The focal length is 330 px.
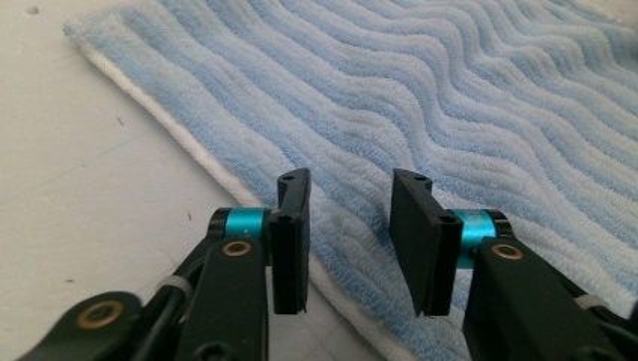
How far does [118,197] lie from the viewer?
117 mm

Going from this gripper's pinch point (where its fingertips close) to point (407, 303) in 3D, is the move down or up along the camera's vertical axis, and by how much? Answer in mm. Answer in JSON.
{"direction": "down", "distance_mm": 26}

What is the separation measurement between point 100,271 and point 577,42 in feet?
0.833

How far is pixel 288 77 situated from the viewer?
5.87 inches

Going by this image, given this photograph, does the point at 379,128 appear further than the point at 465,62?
No

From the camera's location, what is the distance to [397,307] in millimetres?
87

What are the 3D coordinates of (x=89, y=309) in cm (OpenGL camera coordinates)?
(-3.8, -2.1, -5.4)

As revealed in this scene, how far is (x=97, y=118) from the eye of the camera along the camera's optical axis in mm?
136

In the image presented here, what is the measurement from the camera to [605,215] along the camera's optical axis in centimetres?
11.4

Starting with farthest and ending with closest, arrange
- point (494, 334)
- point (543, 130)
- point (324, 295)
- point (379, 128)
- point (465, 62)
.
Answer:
point (465, 62) > point (543, 130) > point (379, 128) > point (324, 295) > point (494, 334)

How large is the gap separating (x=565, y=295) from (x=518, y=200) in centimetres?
6.2

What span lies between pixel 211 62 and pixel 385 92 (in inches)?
3.24

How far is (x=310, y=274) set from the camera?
0.103 metres

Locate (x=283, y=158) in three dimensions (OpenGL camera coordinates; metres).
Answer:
(-0.012, 0.008, -0.114)

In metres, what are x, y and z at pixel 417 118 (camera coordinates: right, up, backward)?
(0.040, 0.025, -0.133)

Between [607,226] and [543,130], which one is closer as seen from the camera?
[607,226]

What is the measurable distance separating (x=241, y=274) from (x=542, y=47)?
0.672 feet

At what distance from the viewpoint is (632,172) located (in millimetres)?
133

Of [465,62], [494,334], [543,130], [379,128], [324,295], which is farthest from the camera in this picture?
[465,62]

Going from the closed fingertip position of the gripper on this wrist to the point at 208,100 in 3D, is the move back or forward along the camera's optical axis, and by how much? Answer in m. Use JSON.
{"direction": "forward", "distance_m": 0.028}

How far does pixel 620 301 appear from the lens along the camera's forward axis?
9.4cm

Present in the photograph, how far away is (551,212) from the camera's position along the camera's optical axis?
0.111 meters

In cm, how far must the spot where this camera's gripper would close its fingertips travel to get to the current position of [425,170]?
3.1

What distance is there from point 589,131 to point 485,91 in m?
0.050

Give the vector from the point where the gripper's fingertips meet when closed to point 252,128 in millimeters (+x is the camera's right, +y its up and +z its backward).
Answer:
(-35, 27, -10)

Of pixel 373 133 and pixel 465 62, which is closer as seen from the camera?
pixel 373 133

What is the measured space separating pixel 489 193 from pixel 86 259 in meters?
0.135
